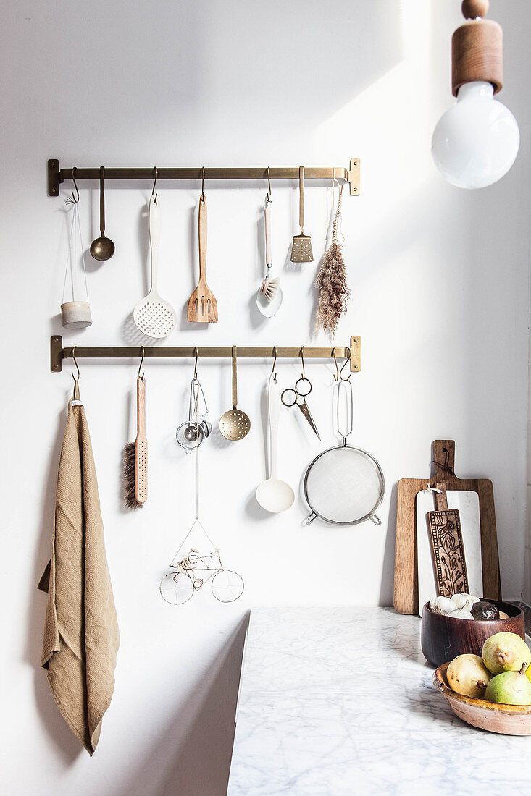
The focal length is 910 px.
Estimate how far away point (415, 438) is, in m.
2.22
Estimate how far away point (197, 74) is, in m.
2.20
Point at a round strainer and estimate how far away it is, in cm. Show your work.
Location: (153, 304)
Edge pixels: (152, 196), (156, 336)
Apparent span = sqrt((156 - 152)**2 + (336 - 196)**2) = 140 px
Physical span ~ 33.6 cm
Distance = focal length * physical span / apparent span = 910 * 33.6 / 140 = 218.4 cm
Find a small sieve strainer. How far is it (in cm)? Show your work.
Location: (345, 480)
Edge pixels: (343, 524), (346, 381)
Apparent span = sqrt((346 - 343)**2 + (524 - 381)**2) = 143 px
Physical span ~ 34.4 cm
Distance = focal length * physical span / apparent span = 910 * 34.4 / 143 = 218.9 cm
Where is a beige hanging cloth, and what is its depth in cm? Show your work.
Location: (80, 593)
Edge pixels: (77, 386), (89, 752)
Apparent span = sqrt((89 - 77)**2 + (752 - 386)**2) = 366 px
Physical span ~ 84.8 cm
Distance = focal length * physical span / apparent span = 910 * 84.8 / 366 = 210.8 cm
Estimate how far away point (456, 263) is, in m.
2.21
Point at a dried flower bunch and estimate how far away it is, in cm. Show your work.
Location: (332, 281)
Edge pixels: (331, 339), (340, 194)
Apparent span = sqrt((340 - 331)**2 + (339 - 194)**2) = 145 px
Physical span ~ 34.5 cm
Distance = focal length * physical span / apparent span = 910 * 34.5 / 145 = 216.5 cm
